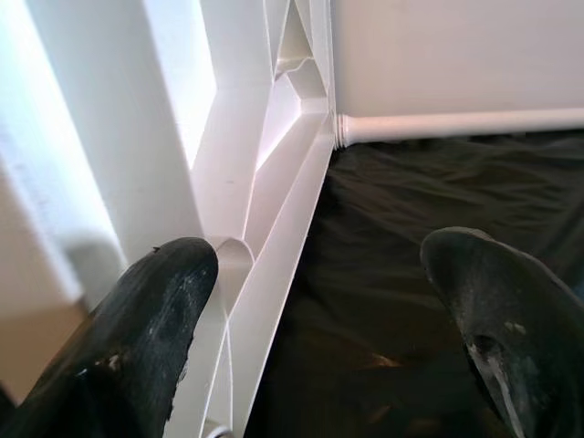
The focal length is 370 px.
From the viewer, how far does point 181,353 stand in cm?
7.7

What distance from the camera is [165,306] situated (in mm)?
68

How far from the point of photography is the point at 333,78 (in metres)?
0.53

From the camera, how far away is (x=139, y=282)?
2.74 inches

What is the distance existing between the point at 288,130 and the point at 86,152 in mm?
325

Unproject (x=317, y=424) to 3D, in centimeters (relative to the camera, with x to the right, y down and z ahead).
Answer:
(1.3, 10.8, 19.0)

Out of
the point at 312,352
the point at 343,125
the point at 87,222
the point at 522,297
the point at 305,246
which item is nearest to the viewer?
the point at 522,297

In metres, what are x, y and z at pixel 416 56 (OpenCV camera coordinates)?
(0.182, -0.233, 0.540)

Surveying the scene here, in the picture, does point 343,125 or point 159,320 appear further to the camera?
point 343,125

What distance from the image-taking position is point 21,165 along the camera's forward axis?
3.04 inches

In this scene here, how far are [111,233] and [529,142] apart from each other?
512 millimetres

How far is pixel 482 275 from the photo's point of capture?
0.245 feet

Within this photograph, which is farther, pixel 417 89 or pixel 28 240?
pixel 417 89

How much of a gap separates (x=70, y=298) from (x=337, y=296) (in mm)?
207

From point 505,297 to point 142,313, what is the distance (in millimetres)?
64

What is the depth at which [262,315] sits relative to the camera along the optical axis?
9.05 inches

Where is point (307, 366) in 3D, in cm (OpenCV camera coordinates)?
(0.9, 9.1, 22.1)

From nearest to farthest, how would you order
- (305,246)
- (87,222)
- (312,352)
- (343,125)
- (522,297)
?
(522,297) < (87,222) < (312,352) < (305,246) < (343,125)

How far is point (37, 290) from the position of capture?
0.265ft

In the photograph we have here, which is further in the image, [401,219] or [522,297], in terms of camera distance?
[401,219]

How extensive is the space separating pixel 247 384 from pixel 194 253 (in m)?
0.13

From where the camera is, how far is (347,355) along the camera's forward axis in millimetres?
227

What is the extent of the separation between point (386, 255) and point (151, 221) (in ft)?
0.77
